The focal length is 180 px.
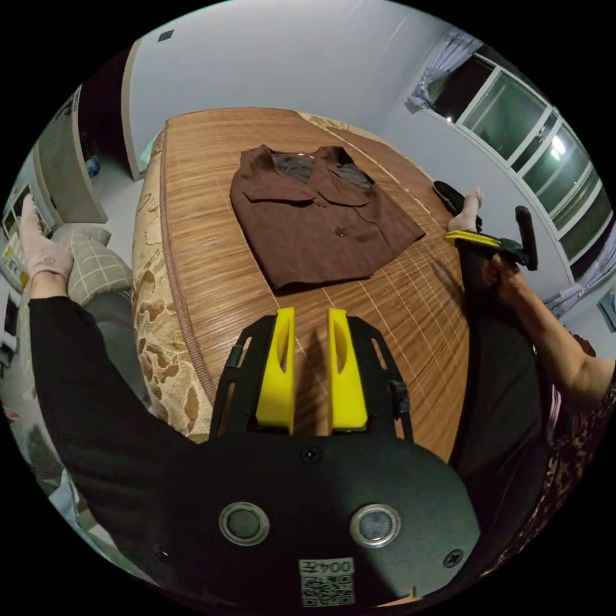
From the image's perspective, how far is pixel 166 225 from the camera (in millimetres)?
215

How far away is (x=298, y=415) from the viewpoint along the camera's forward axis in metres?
0.18

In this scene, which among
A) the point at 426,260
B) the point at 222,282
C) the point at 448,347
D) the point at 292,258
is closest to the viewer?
the point at 222,282

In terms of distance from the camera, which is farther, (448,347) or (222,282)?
(448,347)

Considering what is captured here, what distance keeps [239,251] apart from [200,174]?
26.1cm

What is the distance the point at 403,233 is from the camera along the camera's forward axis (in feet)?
1.29

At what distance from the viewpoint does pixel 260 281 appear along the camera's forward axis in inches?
9.14

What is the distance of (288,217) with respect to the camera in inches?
11.34

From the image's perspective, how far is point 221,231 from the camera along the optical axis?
9.55 inches

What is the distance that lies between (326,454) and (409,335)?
0.945 feet

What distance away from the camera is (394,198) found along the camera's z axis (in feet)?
1.61

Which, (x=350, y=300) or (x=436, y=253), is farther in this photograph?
(x=436, y=253)

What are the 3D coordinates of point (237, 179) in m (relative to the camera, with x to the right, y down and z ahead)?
(-0.146, -0.270, 0.287)

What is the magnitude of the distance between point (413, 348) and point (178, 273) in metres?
0.38

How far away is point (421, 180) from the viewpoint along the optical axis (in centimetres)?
78.7

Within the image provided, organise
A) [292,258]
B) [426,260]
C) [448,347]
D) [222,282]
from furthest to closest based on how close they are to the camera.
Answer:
[426,260] → [448,347] → [292,258] → [222,282]

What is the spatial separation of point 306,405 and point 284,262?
187 millimetres

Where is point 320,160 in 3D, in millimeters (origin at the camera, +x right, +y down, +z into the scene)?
(30, -454, 418)

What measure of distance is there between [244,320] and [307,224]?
0.658 feet

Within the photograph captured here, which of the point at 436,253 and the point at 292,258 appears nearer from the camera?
the point at 292,258

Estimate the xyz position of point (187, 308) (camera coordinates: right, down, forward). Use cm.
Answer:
(-14.7, -0.6, 18.6)

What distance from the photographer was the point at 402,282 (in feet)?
1.08
